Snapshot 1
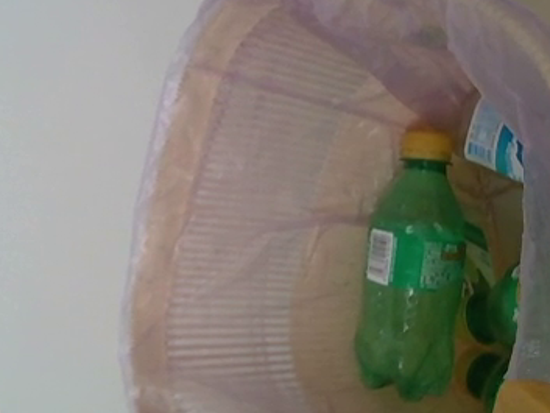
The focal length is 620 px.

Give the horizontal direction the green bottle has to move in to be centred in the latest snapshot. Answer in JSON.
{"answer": "left"}
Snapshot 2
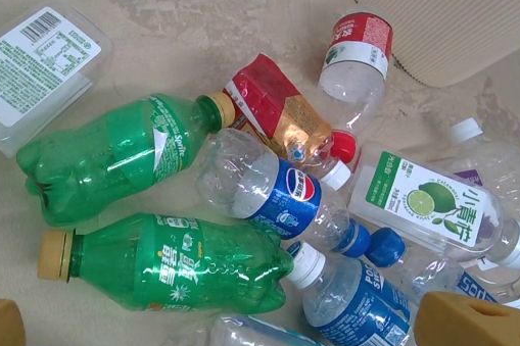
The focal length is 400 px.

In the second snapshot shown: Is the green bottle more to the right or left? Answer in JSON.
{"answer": "left"}
